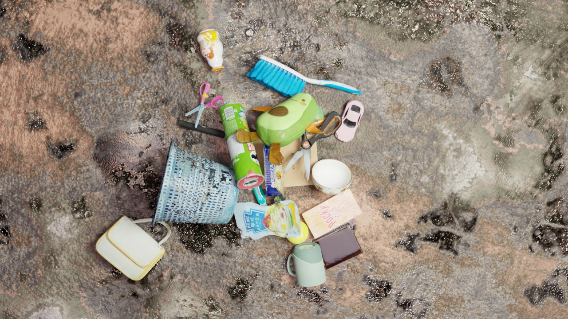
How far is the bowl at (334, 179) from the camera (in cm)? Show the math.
Edges: (311, 177), (352, 177)
Physical size ~ 11.3 cm
Size in the image = 352 - 311 = 41 px
Focal length ~ 410 px
Distance from the camera = focal length * physical size / size in the image = 410 * 11.3 / 41 = 113.0 cm
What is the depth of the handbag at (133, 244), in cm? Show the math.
Edges: (167, 223), (123, 274)
Physical size ~ 18.9 cm
Size in the image = sqrt((167 - 123)**2 + (274 - 223)**2) = 67 px
Distance from the camera = focal length * physical size / size in the image = 410 * 18.9 / 67 = 115.7 cm
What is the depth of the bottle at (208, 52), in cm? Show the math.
Edges: (205, 29), (218, 71)
Physical size ~ 11.9 cm
Size in the image = sqrt((218 - 205)**2 + (71 - 29)**2) = 44 px
Distance from the camera = focal length * physical size / size in the image = 410 * 11.9 / 44 = 110.9 cm
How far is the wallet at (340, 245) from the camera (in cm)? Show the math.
Edges: (321, 253), (356, 237)
Physical size ~ 11.1 cm
Size in the image = sqrt((356 - 321)**2 + (253 - 237)**2) = 38 px
Distance from the camera = focal length * physical size / size in the image = 410 * 11.1 / 38 = 119.8 cm
